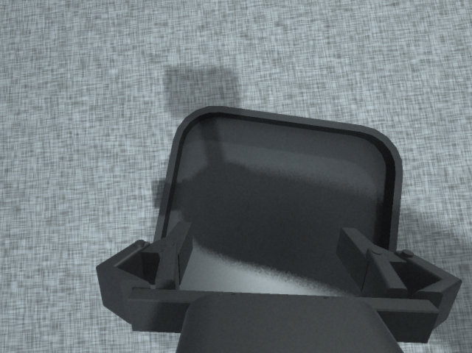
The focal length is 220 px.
- How far from the camera would you say the tray near x=277, y=199 is? (Unit: m) Number only.
= 0.214
- What's the distance from my viewpoint to the spot at pixel x=76, y=176? (Unit: m) Number only.
= 0.228
- Can you measure the spot at pixel x=76, y=176 to the tray near x=277, y=199? (Unit: m) Number only.
= 0.206
- What's the depth of the spot at pixel x=317, y=262 in this frame? (Unit: m) Number only.
= 0.206
